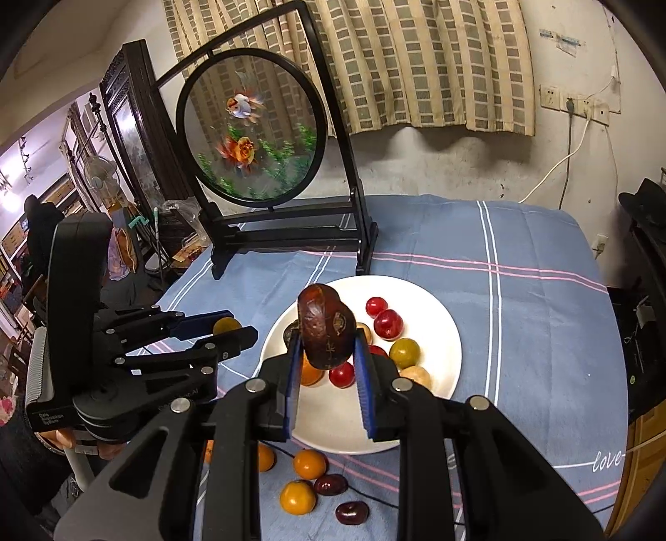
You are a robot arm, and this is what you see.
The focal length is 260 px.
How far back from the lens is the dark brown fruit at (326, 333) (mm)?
109 mm.
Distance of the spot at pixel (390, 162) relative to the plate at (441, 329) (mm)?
875 mm.
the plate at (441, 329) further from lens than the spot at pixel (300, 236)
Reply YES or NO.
NO.
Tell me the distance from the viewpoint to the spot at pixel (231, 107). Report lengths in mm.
333 mm.
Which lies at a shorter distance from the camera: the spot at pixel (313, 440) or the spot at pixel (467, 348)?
The spot at pixel (313, 440).
